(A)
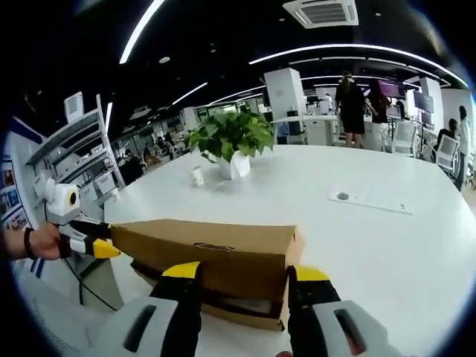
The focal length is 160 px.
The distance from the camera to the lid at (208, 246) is 11.6 centimetres.
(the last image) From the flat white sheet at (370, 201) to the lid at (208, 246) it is 46.9 centimetres.
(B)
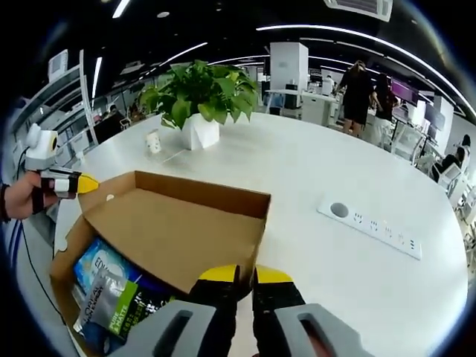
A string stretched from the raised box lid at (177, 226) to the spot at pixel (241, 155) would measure 31.8 centimetres.
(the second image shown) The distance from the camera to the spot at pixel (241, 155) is 45.8 centimetres.
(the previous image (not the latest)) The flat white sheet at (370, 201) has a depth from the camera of 35.8 centimetres.
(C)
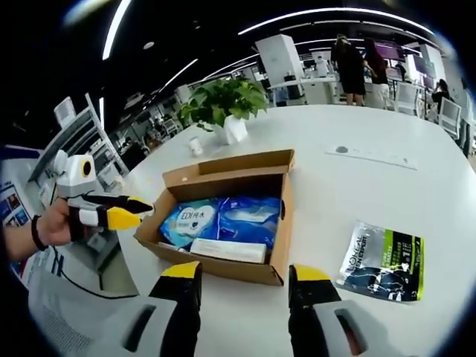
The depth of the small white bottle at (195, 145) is 69.6 centimetres.
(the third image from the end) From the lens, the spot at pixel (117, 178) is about 167.8 centimetres away.
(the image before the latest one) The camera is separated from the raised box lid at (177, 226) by 19.2 centimetres.
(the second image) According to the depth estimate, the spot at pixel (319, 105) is 226.9 centimetres from the camera.
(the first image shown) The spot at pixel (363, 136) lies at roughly 198.8 centimetres from the camera.
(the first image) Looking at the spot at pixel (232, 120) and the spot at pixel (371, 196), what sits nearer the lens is the spot at pixel (371, 196).
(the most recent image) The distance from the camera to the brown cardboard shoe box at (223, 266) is 18.1 centimetres.
